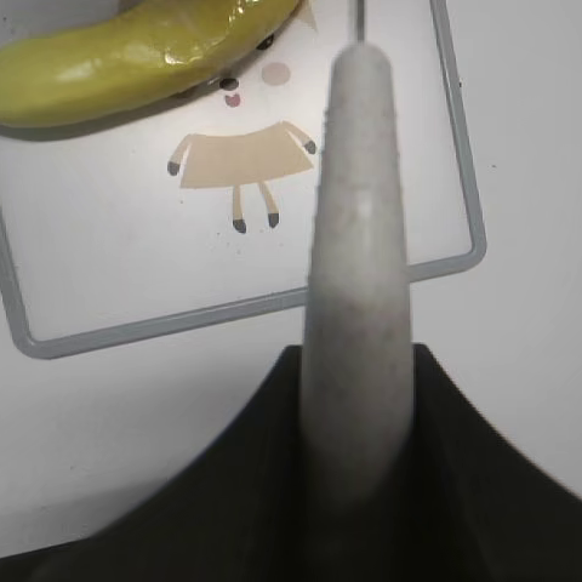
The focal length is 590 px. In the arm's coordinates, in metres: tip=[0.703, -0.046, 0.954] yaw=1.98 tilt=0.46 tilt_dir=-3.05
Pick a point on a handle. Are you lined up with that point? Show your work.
Handle: pixel (355, 279)
Where the gripper would land: (358, 393)
Offset right in the image ~ -0.005 m
Offset up in the image ~ 0.023 m
Image right, in the arm's axes = (cos(yaw), sin(yaw)) = (cos(1.98), sin(1.98)) = (-0.398, 0.917)
Image up, in the arm's axes = (-sin(yaw), cos(yaw)) = (-0.917, -0.398)
Move = offset right * image right + offset up * image up = -0.005 * (-0.398, 0.917) + 0.023 * (-0.917, -0.398) = (-0.019, -0.014) m
New position = tip + move = (0.703, -0.046) + (-0.019, -0.014) = (0.684, -0.060) m
Distance to move = sqrt((-0.019)**2 + (-0.014)**2) = 0.024 m
Lined up (within 0.02 m)? 0.024 >= 0.02, so no
